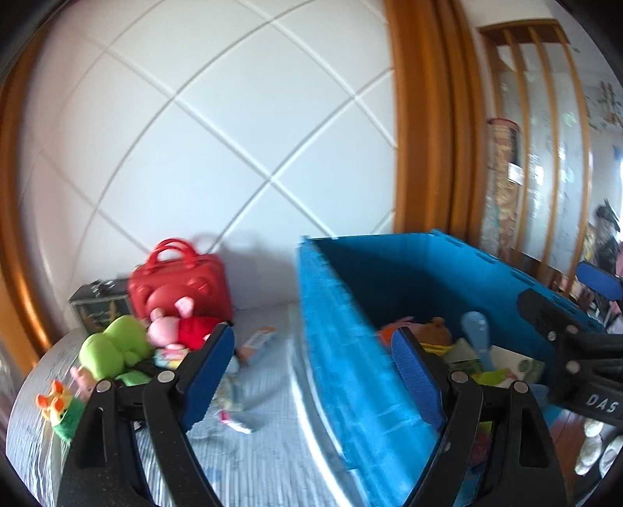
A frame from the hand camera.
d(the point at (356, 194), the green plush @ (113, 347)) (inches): 33.6
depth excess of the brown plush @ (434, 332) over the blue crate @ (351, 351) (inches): 8.7
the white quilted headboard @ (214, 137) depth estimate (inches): 23.3
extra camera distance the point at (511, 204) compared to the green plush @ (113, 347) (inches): 18.5
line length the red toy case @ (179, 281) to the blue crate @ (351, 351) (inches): 19.5
